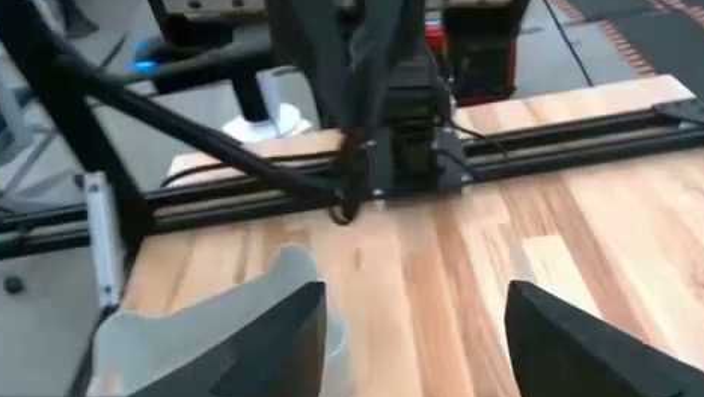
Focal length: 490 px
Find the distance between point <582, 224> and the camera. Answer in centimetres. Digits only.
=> 54.8
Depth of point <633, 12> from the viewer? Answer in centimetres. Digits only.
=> 295.4
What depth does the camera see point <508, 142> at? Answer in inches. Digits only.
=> 26.2
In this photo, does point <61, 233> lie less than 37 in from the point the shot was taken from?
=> yes
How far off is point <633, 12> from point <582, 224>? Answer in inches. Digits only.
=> 119.9
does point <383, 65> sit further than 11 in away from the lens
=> no
